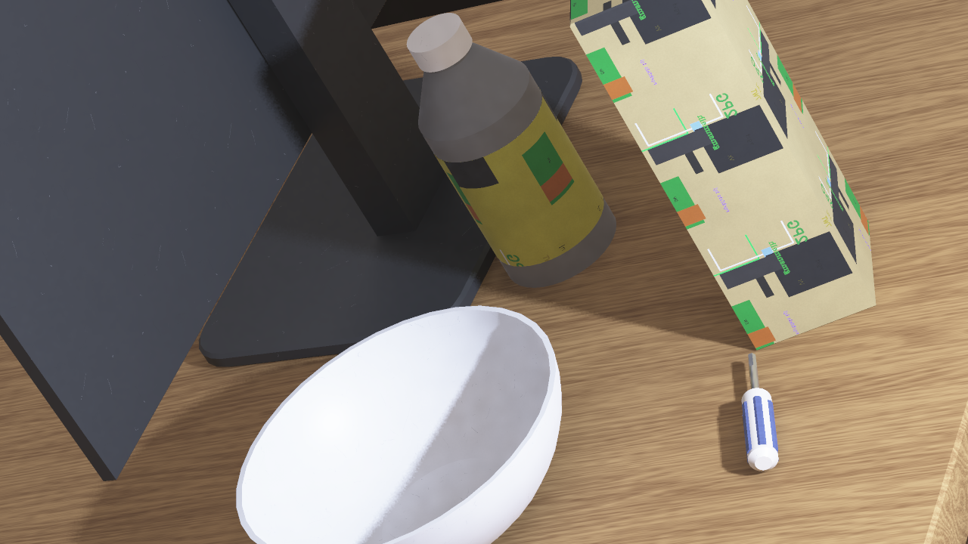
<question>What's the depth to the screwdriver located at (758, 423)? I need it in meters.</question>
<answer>1.98 m.</answer>
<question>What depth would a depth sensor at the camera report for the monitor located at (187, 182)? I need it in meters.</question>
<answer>It's about 2.14 m away.</answer>
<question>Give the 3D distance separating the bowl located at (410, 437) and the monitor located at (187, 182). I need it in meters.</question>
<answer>Roughly 0.17 m.</answer>
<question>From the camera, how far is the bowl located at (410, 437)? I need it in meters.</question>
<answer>About 2.11 m from the camera.</answer>
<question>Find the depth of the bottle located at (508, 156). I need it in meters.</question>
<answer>Looks like 2.13 m.</answer>
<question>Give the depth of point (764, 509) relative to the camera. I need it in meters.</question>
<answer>That's 1.96 m.</answer>
